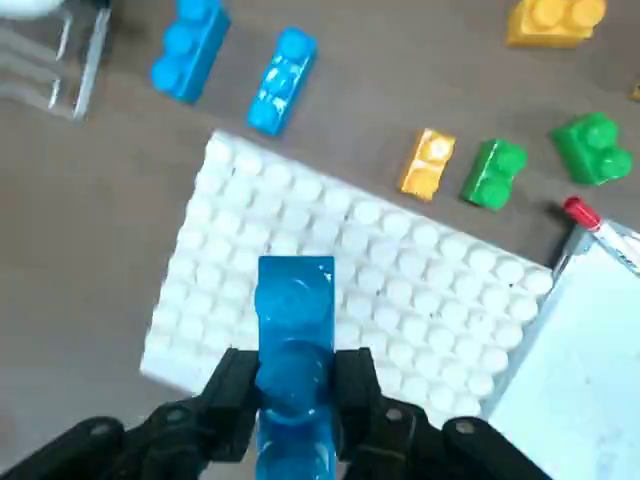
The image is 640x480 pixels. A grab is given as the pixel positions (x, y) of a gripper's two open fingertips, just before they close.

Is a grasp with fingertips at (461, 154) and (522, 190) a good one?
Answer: Yes

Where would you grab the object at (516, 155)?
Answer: [[468, 165], [513, 183]]

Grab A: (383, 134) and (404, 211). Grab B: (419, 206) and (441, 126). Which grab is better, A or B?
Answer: B

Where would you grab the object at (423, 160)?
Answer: [[399, 156], [447, 173]]

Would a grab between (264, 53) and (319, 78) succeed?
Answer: Yes

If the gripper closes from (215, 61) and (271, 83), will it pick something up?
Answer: No

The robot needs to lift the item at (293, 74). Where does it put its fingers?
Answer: [[258, 73], [306, 98]]

